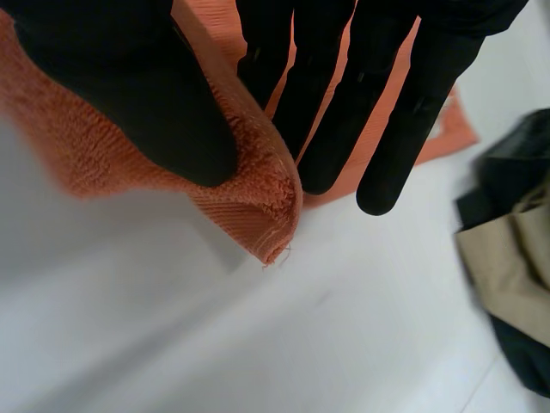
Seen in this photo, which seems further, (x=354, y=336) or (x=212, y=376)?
(x=354, y=336)

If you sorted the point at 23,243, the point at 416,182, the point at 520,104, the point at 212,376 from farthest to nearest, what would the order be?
the point at 520,104 → the point at 416,182 → the point at 212,376 → the point at 23,243

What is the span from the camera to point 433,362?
0.769 ft

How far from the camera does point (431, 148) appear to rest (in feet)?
0.896

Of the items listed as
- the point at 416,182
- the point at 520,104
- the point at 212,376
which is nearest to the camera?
the point at 212,376

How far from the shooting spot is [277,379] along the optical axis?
169 millimetres

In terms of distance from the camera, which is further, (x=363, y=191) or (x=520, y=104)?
(x=520, y=104)

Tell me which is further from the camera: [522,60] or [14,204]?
[522,60]

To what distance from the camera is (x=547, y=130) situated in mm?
330

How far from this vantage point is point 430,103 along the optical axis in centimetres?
12.6

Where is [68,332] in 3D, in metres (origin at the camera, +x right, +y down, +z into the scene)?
(-0.076, 0.048, 0.126)

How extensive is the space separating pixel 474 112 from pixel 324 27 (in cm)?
27.0

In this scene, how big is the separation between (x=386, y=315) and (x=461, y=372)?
3.62 inches

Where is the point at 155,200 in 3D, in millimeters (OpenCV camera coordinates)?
(-52, -2, 151)

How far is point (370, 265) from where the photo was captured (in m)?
0.217

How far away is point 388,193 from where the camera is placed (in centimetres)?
13.2

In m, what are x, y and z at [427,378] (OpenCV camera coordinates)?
(0.106, 0.119, 0.229)

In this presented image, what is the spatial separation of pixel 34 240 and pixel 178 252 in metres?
0.054

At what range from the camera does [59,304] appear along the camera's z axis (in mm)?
126

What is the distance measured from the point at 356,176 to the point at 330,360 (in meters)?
0.111

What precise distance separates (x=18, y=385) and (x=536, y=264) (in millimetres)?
301

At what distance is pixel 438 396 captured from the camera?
9.14 inches

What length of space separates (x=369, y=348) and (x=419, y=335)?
1.98 inches
